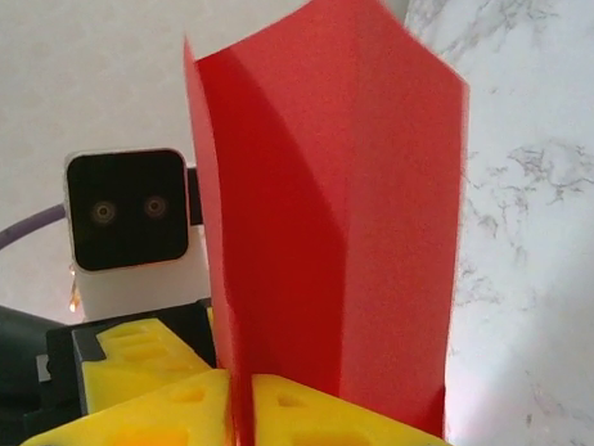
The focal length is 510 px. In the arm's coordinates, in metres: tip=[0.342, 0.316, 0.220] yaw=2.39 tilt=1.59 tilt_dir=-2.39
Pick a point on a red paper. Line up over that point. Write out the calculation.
Red paper: pixel (329, 246)
Going straight down, the gripper lands: right of the picture
Error right in the picture ≈ 0.022 m (as if seen from straight overhead; perspective puts the point's pixel left of the landing spot)
Error up in the picture ≈ 0.028 m
Picture right, in the arm's axes = (cos(yaw), sin(yaw)) = (cos(2.39), sin(2.39)) = (-0.731, 0.683)
Picture up, in the arm's axes = (-sin(yaw), cos(yaw)) = (-0.683, -0.731)
Move = error right · picture right + error up · picture up = 0.022 · (-0.731, 0.683) + 0.028 · (-0.683, -0.731) = (-0.035, -0.005) m
Target = tip + move = (0.342, 0.316) + (-0.035, -0.005) = (0.307, 0.311) m
Distance to move = √((-0.035)² + (-0.005)²) = 0.035 m
Already lined up (within 0.02 m)? 0.035 ≥ 0.02, so no
